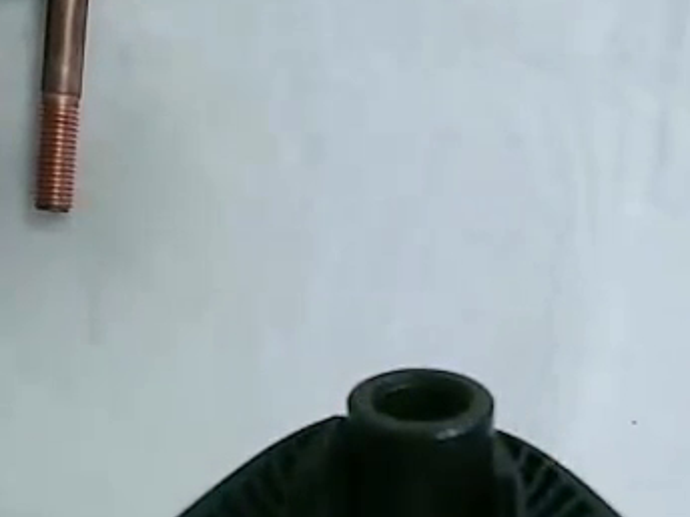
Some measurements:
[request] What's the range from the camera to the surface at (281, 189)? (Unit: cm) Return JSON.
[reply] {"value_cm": 25.1}
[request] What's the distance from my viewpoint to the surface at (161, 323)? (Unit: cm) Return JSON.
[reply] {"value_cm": 24.7}
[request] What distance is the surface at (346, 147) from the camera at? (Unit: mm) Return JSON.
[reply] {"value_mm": 252}
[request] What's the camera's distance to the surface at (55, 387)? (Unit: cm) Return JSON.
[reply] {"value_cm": 24.5}
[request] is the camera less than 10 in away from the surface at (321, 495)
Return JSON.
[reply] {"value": true}
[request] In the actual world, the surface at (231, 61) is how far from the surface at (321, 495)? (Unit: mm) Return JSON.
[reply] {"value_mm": 160}
